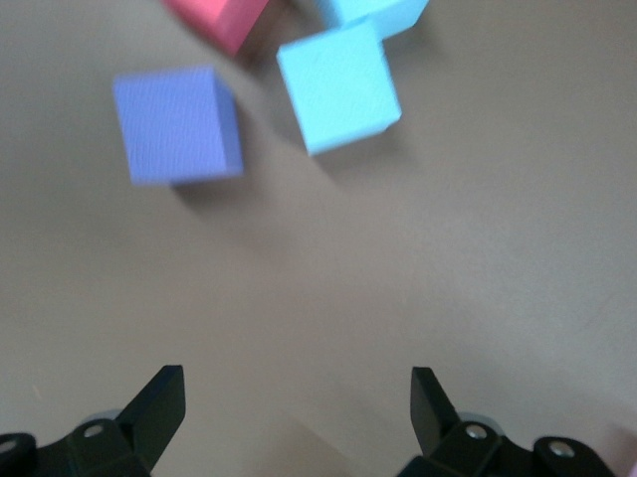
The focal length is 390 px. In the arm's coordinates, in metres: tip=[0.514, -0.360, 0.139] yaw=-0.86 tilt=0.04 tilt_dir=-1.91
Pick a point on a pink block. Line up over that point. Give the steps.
Pink block: pixel (226, 22)
Spot straight below the gripper: (305, 298)
Error right in the picture ≈ -0.043 m
Error up in the picture ≈ 0.191 m
Picture right, in the arm's axes = (cos(yaw), sin(yaw)) = (cos(-0.86), sin(-0.86)) = (0.652, -0.758)
Picture up, in the arm's axes = (-sin(yaw), cos(yaw)) = (0.758, 0.652)
Move = error right × picture right + error up × picture up = -0.043 × (0.652, -0.758) + 0.191 × (0.758, 0.652) = (0.117, 0.157) m
New position = tip + move = (0.514, -0.360) + (0.117, 0.157) = (0.631, -0.203) m
Length of the move = √(0.117² + 0.157²) = 0.196 m
Already lined up (within 0.02 m)? 0.196 ≥ 0.02, so no
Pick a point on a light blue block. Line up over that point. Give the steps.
Light blue block: pixel (334, 70)
Spot straight below the gripper: (305, 298)
Error right in the picture ≈ 0.023 m
Error up in the picture ≈ 0.156 m
Picture right, in the arm's axes = (cos(yaw), sin(yaw)) = (cos(-0.86), sin(-0.86)) = (0.652, -0.758)
Picture up, in the arm's axes = (-sin(yaw), cos(yaw)) = (0.758, 0.652)
Move = error right × picture right + error up × picture up = 0.023 × (0.652, -0.758) + 0.156 × (0.758, 0.652) = (0.133, 0.084) m
New position = tip + move = (0.514, -0.360) + (0.133, 0.084) = (0.647, -0.276) m
Length of the move = √(0.133² + 0.084²) = 0.157 m
Already lined up (within 0.02 m)? 0.157 ≥ 0.02, so no
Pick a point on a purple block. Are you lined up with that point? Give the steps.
Purple block: pixel (177, 114)
Spot straight below the gripper: (305, 298)
Error right in the picture ≈ -0.072 m
Error up in the picture ≈ 0.132 m
Picture right, in the arm's axes = (cos(yaw), sin(yaw)) = (cos(-0.86), sin(-0.86)) = (0.652, -0.758)
Picture up, in the arm's axes = (-sin(yaw), cos(yaw)) = (0.758, 0.652)
Move = error right × picture right + error up × picture up = -0.072 × (0.652, -0.758) + 0.132 × (0.758, 0.652) = (0.053, 0.141) m
New position = tip + move = (0.514, -0.360) + (0.053, 0.141) = (0.567, -0.219) m
Length of the move = √(0.053² + 0.141²) = 0.151 m
Lined up (within 0.02 m)? 0.151 ≥ 0.02, so no
